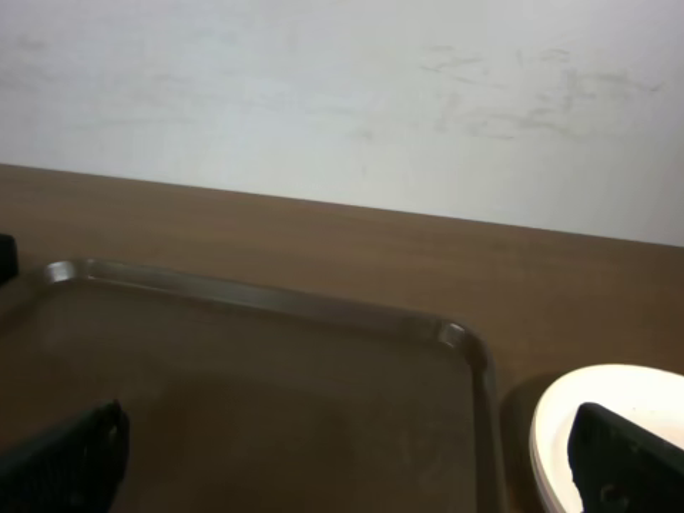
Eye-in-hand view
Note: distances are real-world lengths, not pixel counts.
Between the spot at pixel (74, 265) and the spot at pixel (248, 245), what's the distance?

170mm

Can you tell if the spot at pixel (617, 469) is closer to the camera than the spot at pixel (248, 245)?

yes

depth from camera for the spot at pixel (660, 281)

507mm

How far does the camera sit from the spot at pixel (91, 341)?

361mm

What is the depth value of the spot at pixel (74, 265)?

435mm

